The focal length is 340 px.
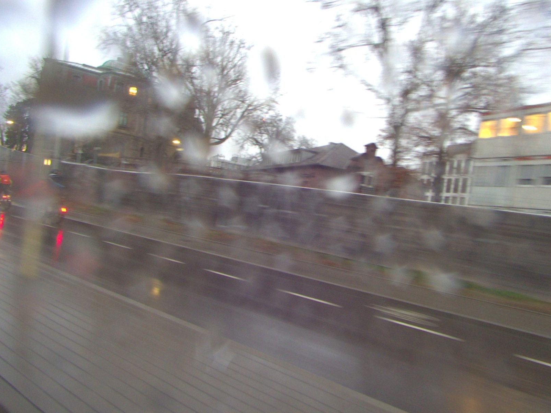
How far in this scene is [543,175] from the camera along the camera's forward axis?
1779cm

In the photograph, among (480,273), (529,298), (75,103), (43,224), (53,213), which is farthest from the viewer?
(75,103)

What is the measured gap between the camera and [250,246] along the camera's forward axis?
1158cm

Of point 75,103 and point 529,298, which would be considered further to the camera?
point 75,103

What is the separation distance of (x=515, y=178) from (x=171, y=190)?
1864 centimetres

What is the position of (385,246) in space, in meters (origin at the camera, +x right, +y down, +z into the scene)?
(3.40, 1.19, 10.31)

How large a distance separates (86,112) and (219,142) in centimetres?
2603

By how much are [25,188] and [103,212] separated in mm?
8001

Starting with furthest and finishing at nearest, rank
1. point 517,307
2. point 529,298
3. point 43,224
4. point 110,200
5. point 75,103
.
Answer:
point 75,103 → point 110,200 → point 529,298 → point 517,307 → point 43,224

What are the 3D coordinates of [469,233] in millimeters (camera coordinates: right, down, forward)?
(5340, 712, 9173)

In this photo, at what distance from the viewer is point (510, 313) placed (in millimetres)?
6929

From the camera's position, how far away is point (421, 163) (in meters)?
31.0

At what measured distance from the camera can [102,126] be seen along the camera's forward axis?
6151 centimetres

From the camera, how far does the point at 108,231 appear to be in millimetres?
12302

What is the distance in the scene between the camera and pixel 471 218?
9169 millimetres

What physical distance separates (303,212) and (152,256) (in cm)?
549

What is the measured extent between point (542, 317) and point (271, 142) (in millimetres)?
54339

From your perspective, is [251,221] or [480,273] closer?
[480,273]

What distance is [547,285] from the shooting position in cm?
820

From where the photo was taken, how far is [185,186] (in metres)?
15.1

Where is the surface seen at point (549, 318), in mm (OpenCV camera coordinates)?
(5634, 2212, 6741)

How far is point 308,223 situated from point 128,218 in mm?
8611

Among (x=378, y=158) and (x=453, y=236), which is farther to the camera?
(x=378, y=158)
